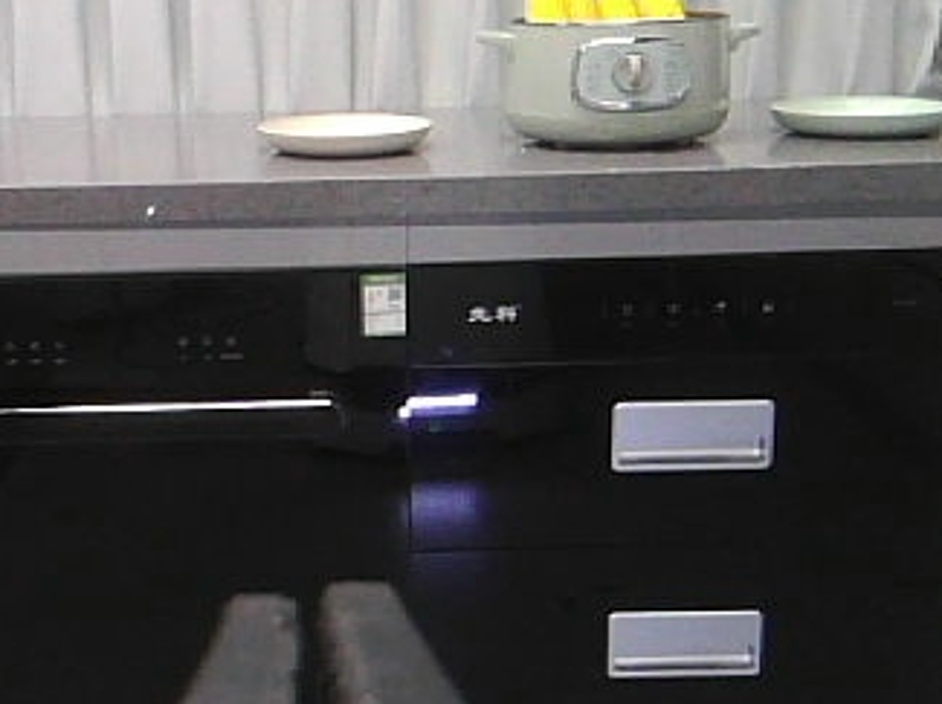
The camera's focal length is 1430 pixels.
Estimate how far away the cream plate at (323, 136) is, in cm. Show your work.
True size ≈ 18.2 cm
Edge pixels: (259, 136), (427, 136)
Apparent size = 427 − 259 = 168 px
Depth = focal length × true size ÷ apparent size = 1430 × 18.2 ÷ 168 = 154.9 cm
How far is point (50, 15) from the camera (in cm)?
198.5
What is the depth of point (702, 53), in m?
1.493
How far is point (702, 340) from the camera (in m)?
1.452
